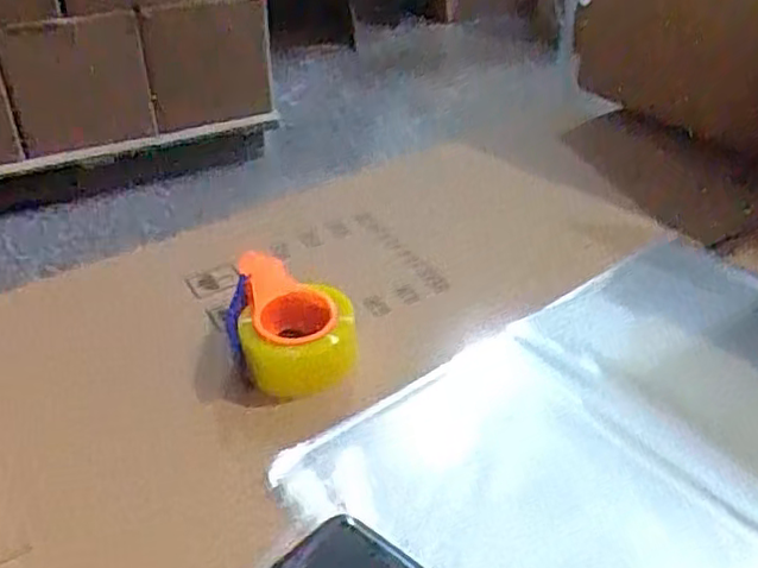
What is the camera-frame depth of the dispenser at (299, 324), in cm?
77.8
